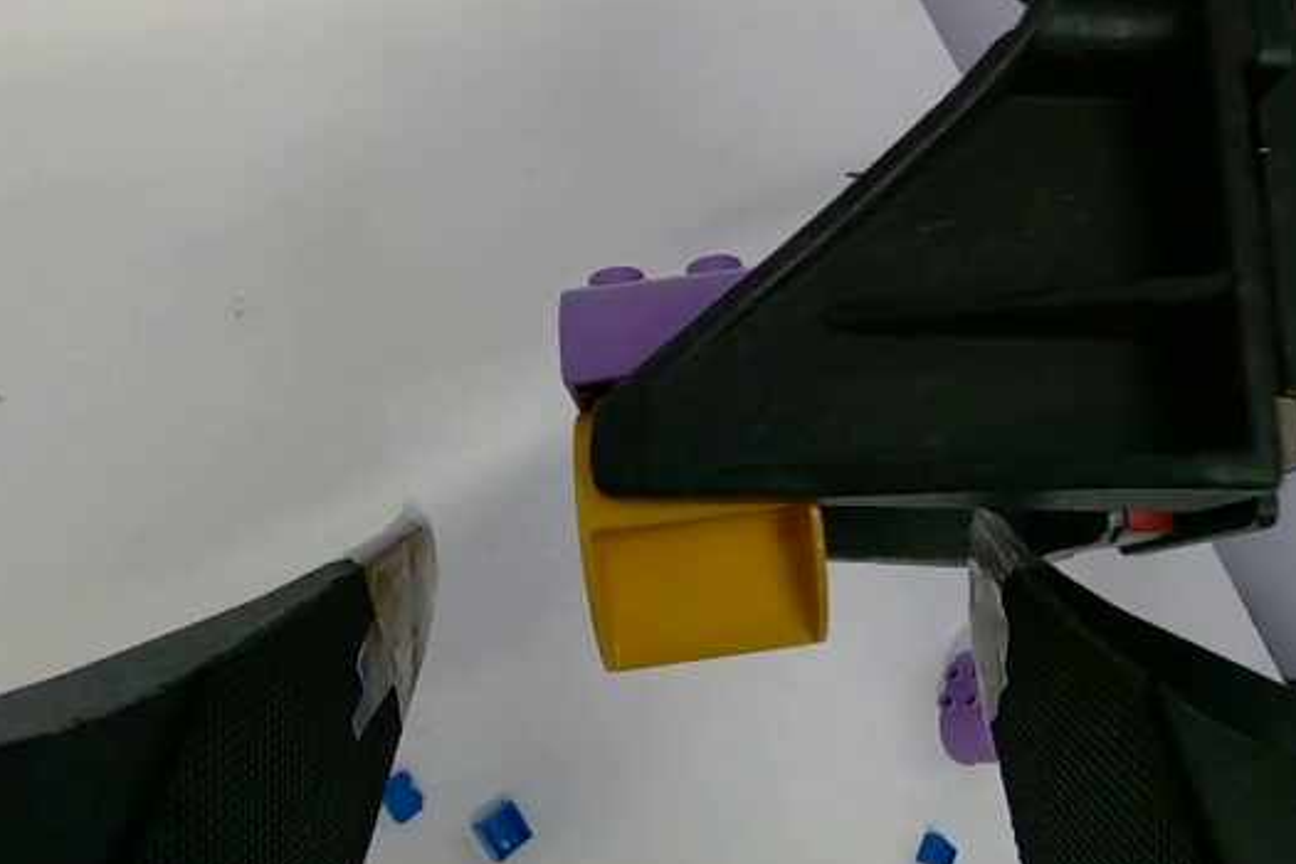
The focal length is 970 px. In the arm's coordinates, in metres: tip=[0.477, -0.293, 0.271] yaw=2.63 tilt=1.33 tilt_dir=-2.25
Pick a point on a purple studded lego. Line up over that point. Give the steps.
Purple studded lego: pixel (966, 734)
Where the gripper would land: (696, 545)
Error right in the picture ~ 0.314 m
Error up in the picture ~ 0.007 m (as if seen from straight overhead; perspective puts the point's pixel below the landing spot)
Picture right, in the arm's axes = (cos(yaw), sin(yaw)) = (cos(2.63), sin(2.63)) = (-0.872, 0.490)
Picture up, in the arm's axes = (-sin(yaw), cos(yaw)) = (-0.490, -0.872)
Move = error right * picture right + error up * picture up = 0.314 * (-0.872, 0.490) + 0.007 * (-0.490, -0.872) = (-0.277, 0.148) m
New position = tip + move = (0.477, -0.293) + (-0.277, 0.148) = (0.200, -0.145) m
Distance to move = sqrt((-0.277)**2 + 0.148**2) = 0.314 m
Lined up to begin with (within 0.02 m)? 0.314 >= 0.02, so no
